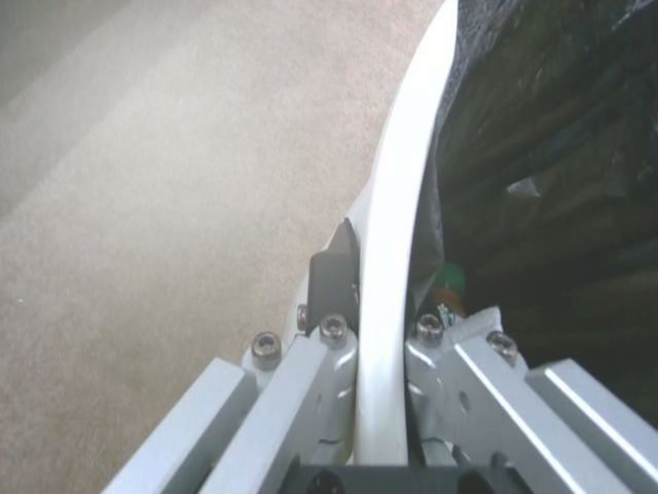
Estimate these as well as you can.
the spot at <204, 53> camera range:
62 cm
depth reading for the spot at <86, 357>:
39 cm
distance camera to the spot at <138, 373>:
39 cm
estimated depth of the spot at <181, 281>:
44 cm
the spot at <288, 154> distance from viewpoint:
56 cm
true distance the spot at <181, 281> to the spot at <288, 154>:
23 cm
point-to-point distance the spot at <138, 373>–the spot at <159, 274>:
10 cm
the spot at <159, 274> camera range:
44 cm
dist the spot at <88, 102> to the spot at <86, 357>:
32 cm
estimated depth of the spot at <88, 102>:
53 cm
